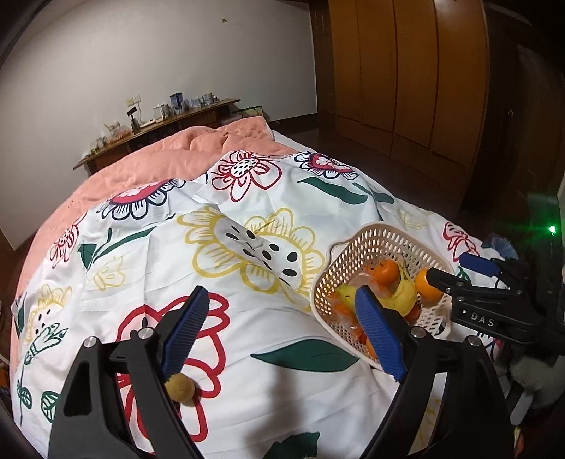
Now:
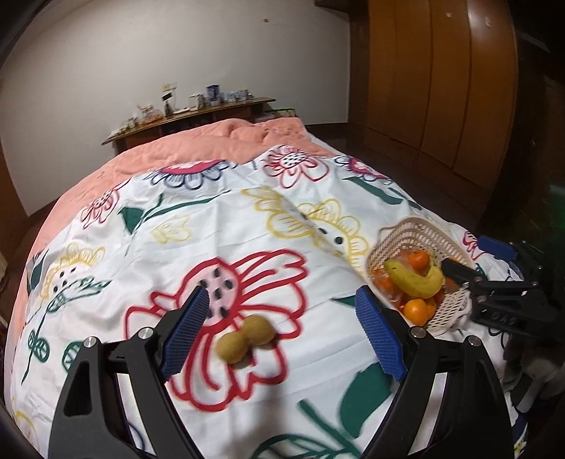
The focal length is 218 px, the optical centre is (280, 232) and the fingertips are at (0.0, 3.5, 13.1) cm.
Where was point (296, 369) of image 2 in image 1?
[216, 429]
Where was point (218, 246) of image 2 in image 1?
[146, 292]
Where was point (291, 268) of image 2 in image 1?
[212, 316]
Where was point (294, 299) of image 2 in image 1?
[214, 353]
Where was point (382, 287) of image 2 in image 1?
[340, 313]
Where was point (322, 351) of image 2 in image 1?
[240, 415]
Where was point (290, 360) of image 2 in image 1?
[210, 420]
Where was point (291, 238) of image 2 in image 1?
[216, 277]
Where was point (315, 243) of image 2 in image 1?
[243, 280]
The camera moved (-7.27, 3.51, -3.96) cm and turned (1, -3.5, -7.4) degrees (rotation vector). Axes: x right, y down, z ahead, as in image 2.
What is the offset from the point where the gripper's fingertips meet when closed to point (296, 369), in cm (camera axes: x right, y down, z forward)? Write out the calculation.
Same point in image 1: (216, 429)
Lens distortion: too large to triangulate
Depth by eye ≈ 14.7 cm
Right of the camera ≈ 1.2 cm
Down from the camera ≈ 10.8 cm
From the fingertips = (right, down, depth) − fingertips = (1.2, 10.8, 14.7) − (0.0, 3.5, 13.1) = (1.2, 7.3, 1.6) cm
Between the fingers? no
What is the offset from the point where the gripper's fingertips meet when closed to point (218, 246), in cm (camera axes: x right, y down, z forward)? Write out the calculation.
Same point in image 1: (146, 292)
Lens distortion: too large to triangulate
Depth by eye ≈ 25.9 cm
Right of the camera = (x − centre x) × depth ÷ focal length = (218 − 280) × 25.9 ÷ 218 = -7.4 cm
Down from the camera = (y − centre y) × depth ÷ focal length = (246 − 232) × 25.9 ÷ 218 = 1.7 cm
From the fingertips = (right, down, depth) − fingertips = (-7.4, 1.7, 25.9) − (0.0, 3.5, 13.1) = (-7.4, -1.8, 12.8) cm
Between the fingers? no
